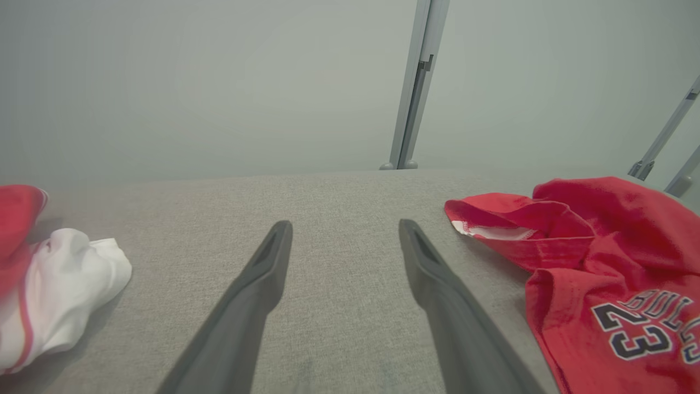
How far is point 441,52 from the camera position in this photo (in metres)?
0.608

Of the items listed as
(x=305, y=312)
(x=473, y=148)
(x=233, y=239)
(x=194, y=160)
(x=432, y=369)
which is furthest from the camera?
(x=473, y=148)

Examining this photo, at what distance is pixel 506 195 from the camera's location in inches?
11.58

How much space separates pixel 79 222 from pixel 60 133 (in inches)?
15.55

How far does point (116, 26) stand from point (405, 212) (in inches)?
22.28

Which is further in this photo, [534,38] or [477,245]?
[534,38]

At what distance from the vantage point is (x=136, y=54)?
46.7 centimetres

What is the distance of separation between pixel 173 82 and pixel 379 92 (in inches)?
16.51

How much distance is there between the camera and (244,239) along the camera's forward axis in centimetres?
25.2

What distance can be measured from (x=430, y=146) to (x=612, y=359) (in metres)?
0.629

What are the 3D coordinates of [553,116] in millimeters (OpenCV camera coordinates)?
(591, -214, 767)

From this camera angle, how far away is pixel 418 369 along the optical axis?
0.166 meters

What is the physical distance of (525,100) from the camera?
72.0cm

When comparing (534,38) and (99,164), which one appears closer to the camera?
(99,164)

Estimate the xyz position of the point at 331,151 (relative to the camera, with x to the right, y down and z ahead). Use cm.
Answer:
(-4.3, -9.7, 66.8)

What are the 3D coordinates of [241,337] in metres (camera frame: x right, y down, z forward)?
(-0.025, 0.035, 0.063)

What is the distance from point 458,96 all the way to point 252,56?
487 mm

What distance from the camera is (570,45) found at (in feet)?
2.151

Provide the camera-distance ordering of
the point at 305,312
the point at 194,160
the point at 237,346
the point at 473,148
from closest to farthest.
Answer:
1. the point at 237,346
2. the point at 305,312
3. the point at 194,160
4. the point at 473,148

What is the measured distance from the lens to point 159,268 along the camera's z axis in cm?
21.7

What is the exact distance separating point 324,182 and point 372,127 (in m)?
0.340

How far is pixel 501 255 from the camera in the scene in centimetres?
25.4
